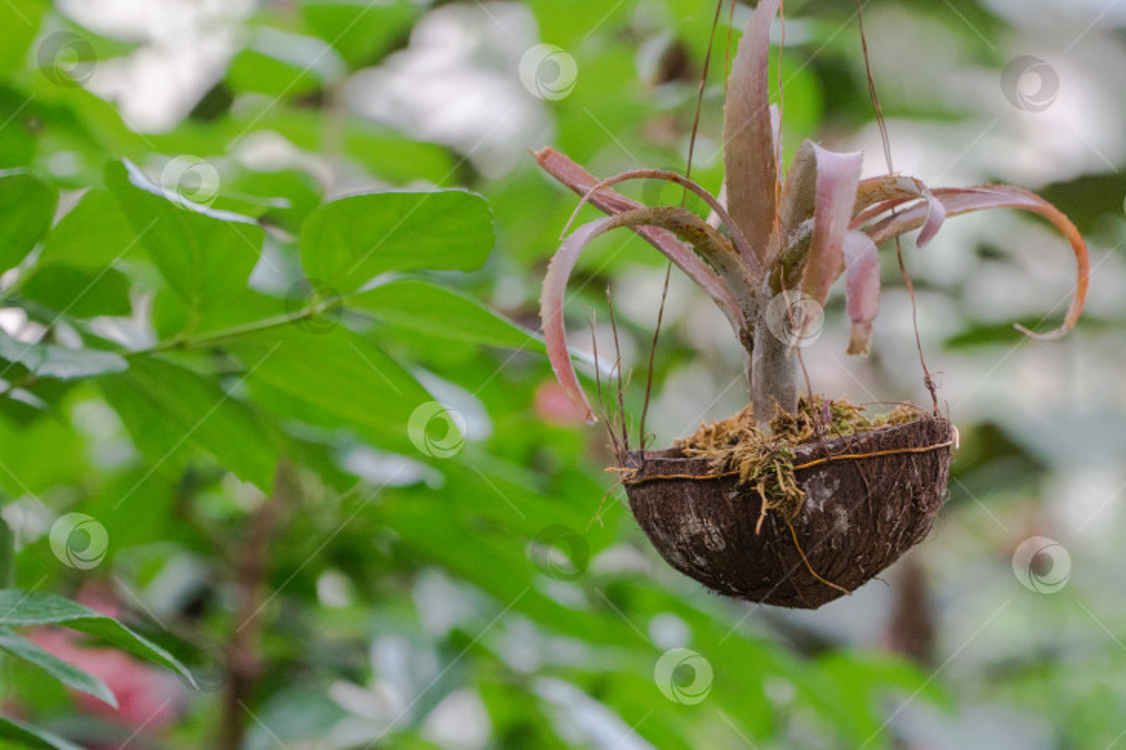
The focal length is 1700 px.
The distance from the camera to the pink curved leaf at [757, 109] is 23.9 in.
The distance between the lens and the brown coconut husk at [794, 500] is 23.2 in.
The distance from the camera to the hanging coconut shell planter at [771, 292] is 23.8 in.
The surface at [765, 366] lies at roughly 24.3 in from the camera.
